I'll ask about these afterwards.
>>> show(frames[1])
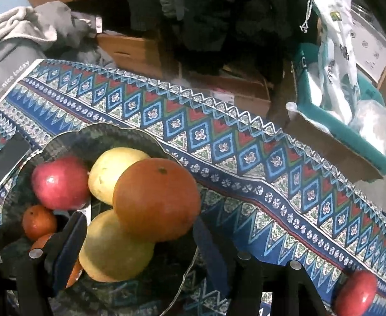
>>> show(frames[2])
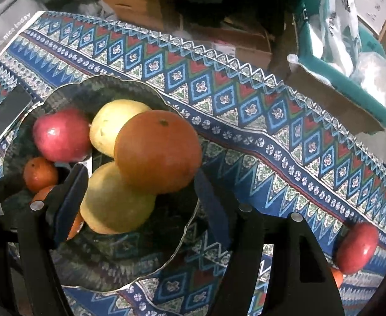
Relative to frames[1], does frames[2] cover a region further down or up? down
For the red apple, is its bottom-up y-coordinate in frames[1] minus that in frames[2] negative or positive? negative
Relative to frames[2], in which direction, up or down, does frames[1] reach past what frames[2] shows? up
